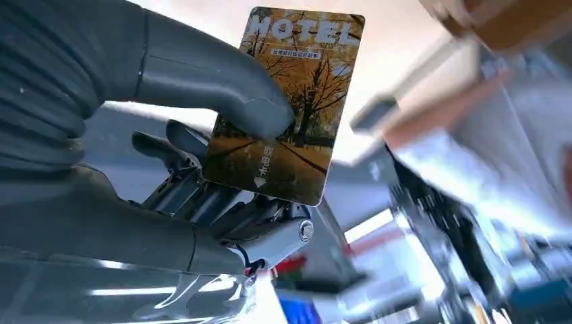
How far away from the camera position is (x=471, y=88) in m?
0.589

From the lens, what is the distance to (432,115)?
0.576 m

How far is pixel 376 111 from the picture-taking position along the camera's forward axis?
493 mm

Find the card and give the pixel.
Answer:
[316, 101]

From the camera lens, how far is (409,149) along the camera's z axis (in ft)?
1.812

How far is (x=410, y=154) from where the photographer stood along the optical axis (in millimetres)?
554

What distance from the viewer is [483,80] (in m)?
0.582
